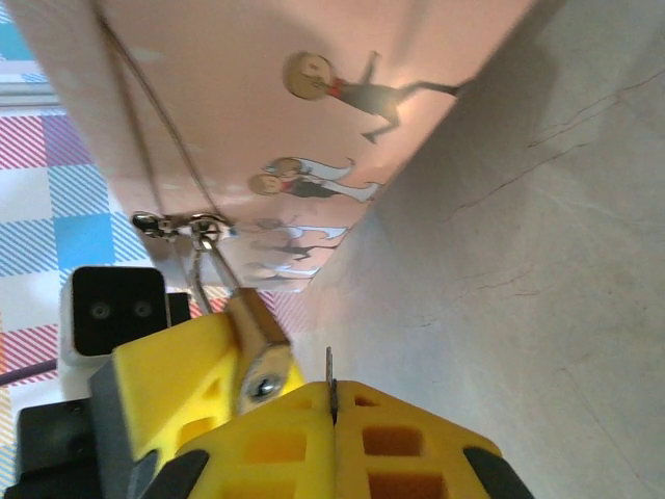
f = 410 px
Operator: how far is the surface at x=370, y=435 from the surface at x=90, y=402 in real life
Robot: 4.5 inches
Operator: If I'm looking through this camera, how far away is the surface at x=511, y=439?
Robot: 5.9 inches
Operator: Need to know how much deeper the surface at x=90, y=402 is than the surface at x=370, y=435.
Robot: 2.7 inches
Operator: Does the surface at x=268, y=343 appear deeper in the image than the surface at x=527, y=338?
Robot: No
